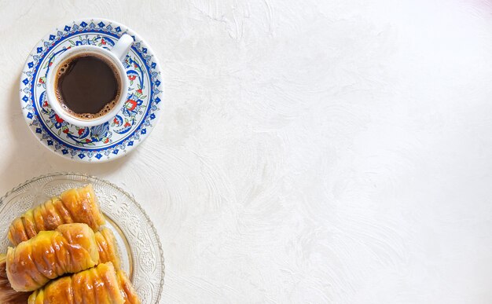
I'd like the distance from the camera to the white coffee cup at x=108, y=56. 621mm
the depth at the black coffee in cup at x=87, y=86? 638mm
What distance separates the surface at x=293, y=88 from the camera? 684mm
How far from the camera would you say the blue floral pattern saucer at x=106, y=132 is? 644mm
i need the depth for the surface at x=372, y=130 694mm
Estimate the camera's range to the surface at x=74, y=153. 643mm
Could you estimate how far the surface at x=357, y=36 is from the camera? 688mm
